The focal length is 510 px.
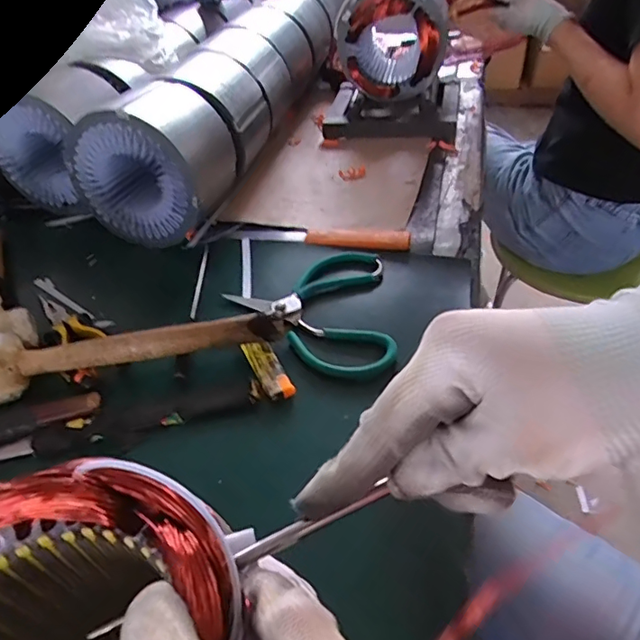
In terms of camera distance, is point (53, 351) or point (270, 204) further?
point (270, 204)

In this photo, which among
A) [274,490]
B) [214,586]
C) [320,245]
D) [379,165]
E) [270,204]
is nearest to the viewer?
[214,586]

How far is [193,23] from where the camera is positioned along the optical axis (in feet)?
2.902

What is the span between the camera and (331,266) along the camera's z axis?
539 millimetres

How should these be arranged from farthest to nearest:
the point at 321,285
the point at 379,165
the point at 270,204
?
the point at 379,165 → the point at 270,204 → the point at 321,285

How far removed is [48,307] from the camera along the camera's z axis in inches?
20.51

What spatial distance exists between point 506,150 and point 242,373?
904mm

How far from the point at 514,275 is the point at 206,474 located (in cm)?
86.0

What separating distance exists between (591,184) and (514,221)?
21.3cm

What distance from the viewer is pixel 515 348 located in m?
0.192

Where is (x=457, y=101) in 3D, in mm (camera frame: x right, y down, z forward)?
(226, -359, 842)

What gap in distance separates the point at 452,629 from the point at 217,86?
0.596 meters

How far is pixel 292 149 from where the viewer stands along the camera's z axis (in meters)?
0.799

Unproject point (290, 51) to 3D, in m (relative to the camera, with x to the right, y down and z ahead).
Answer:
(-0.049, -0.450, 0.862)

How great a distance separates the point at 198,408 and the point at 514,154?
93.0cm

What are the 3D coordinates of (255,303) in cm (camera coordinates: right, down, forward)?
(-6.4, -1.6, 50.7)

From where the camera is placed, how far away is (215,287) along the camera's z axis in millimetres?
544

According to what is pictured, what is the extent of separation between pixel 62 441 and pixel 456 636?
31.7 centimetres

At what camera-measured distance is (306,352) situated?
456mm

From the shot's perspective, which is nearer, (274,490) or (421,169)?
(274,490)

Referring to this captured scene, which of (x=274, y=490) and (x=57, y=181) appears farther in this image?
(x=57, y=181)

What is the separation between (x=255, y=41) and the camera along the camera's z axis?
2.503 feet

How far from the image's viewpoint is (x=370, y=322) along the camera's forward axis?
48.4cm
